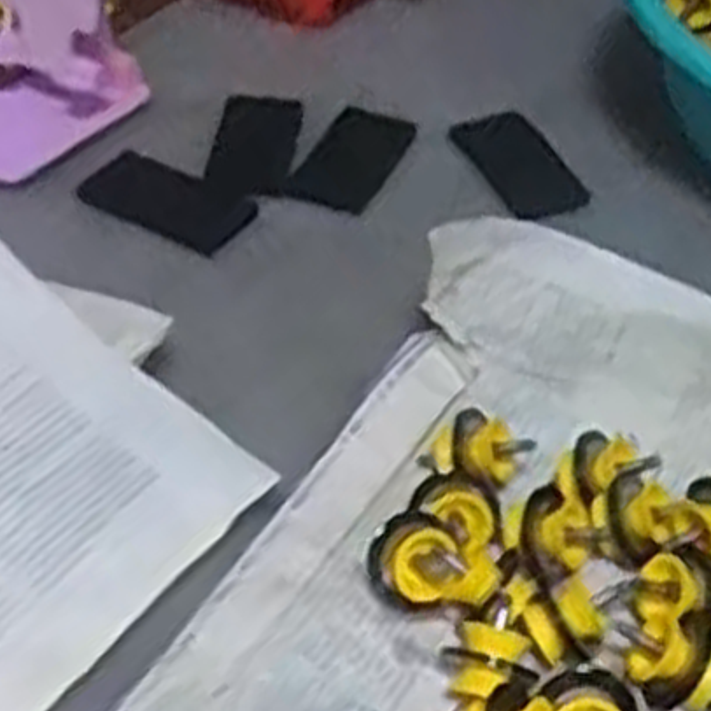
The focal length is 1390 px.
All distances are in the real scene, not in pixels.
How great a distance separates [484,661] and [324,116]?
344 millimetres

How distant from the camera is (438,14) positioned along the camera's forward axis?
84.2 cm

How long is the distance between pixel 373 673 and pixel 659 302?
8.06 inches

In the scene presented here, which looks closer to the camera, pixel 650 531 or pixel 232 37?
pixel 650 531

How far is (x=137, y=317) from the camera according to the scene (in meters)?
0.56

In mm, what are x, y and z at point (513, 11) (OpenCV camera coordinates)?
(100, -216, 866)

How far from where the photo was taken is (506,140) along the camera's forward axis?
0.72 m

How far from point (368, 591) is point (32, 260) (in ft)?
0.76

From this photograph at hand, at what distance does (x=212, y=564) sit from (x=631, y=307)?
208 mm

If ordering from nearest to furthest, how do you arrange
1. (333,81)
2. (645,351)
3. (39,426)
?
(39,426), (645,351), (333,81)

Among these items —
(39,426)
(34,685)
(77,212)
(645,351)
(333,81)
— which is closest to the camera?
(34,685)

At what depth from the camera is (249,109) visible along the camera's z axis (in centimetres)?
72.2

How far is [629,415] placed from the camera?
57.1 centimetres

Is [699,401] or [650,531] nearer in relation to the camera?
[650,531]

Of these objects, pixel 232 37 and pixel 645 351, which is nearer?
pixel 645 351

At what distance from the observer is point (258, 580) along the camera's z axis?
1.649 feet

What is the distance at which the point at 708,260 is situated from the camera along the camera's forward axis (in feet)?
2.22

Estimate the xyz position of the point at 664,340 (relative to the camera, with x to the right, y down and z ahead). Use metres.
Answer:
(0.129, -0.006, 0.579)

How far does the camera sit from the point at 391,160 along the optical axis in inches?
27.48

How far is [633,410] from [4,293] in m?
0.26

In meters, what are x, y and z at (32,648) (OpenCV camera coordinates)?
(-0.109, 0.099, 0.475)

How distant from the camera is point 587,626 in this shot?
0.48m

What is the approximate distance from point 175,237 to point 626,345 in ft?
0.72
